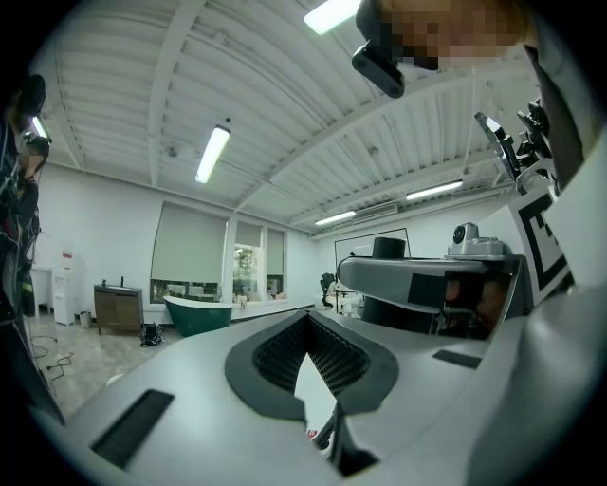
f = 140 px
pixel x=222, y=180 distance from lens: 2.4 m
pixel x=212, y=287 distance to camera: 2.8 m
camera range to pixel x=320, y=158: 2.1 m
